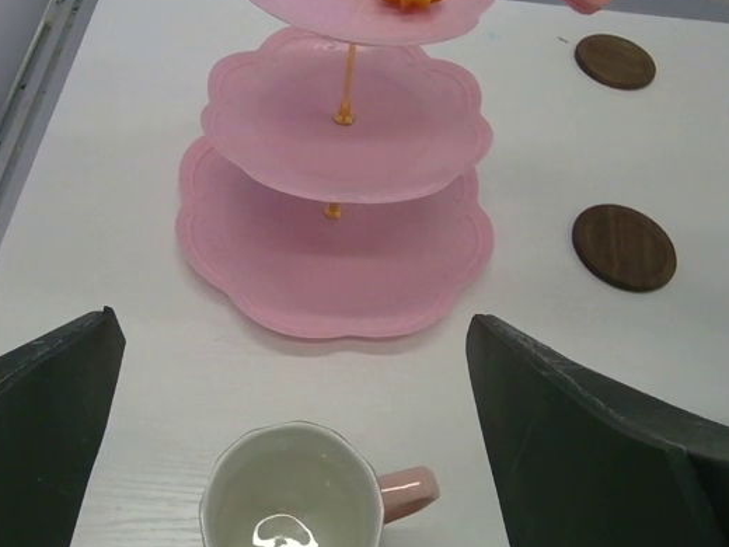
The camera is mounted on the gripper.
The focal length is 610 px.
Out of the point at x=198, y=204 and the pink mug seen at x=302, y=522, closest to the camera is the pink mug seen at x=302, y=522.
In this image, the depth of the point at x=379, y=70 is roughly 46.6 cm.
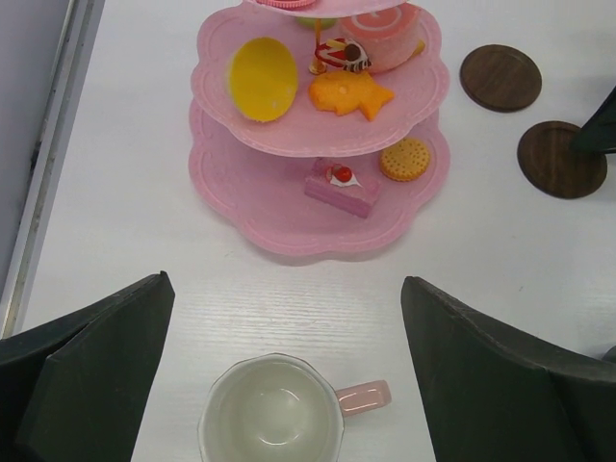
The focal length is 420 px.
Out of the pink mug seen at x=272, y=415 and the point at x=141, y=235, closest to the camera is the pink mug seen at x=272, y=415.
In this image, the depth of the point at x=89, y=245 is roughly 39.1 cm.
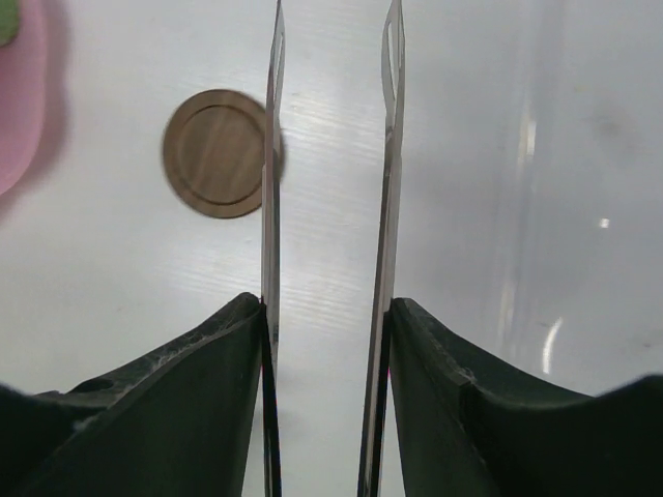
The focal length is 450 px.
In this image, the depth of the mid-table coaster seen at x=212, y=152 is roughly 31.4 cm.
